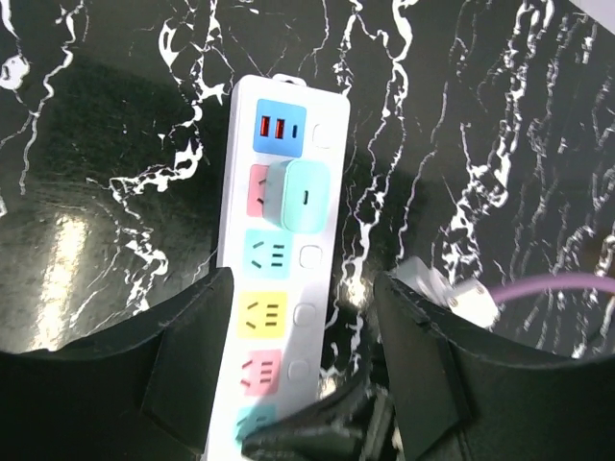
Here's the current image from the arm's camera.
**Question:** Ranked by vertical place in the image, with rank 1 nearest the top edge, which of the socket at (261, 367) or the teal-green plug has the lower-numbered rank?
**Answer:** the teal-green plug

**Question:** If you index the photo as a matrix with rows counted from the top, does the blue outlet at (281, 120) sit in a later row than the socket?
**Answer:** no

